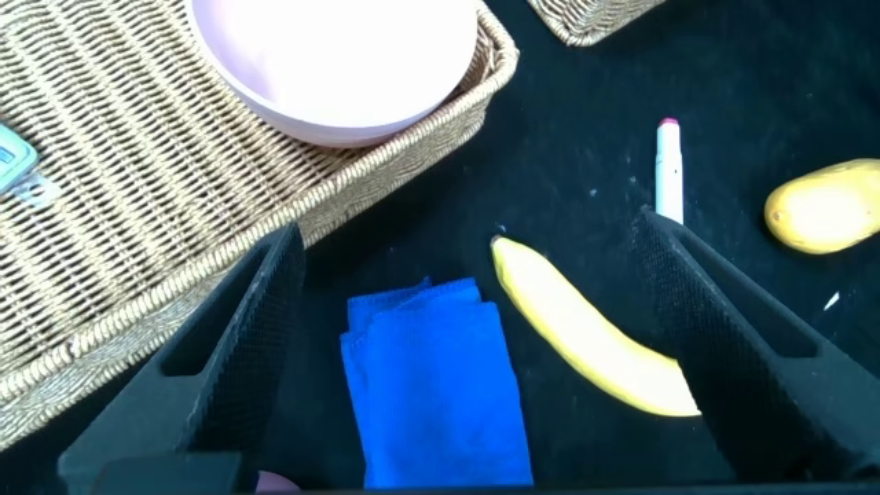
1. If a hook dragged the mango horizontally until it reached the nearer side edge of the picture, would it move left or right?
right
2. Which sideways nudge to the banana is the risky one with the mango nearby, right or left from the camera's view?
right
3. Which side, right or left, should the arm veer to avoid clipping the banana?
left
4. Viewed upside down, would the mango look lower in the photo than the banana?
yes
